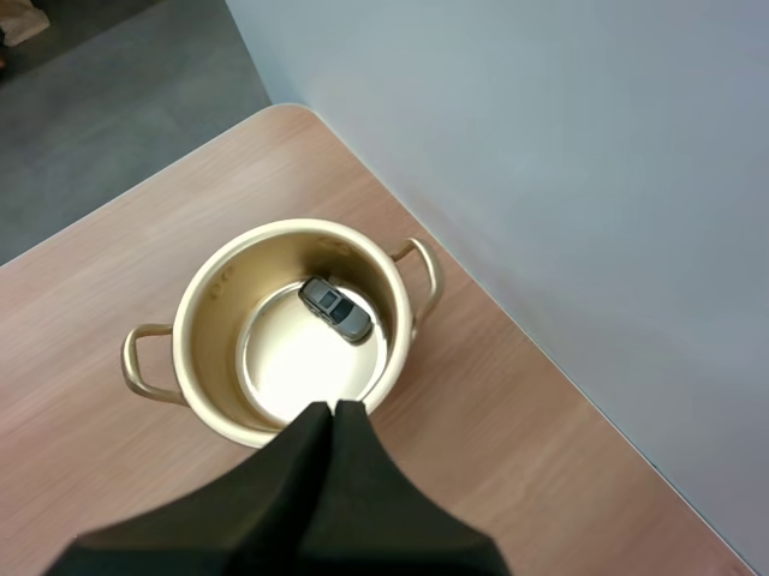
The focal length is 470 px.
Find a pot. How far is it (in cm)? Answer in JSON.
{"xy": [257, 357], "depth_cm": 37.1}
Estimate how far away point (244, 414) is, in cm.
33.1
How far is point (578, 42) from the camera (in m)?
0.154
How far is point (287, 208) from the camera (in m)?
0.442
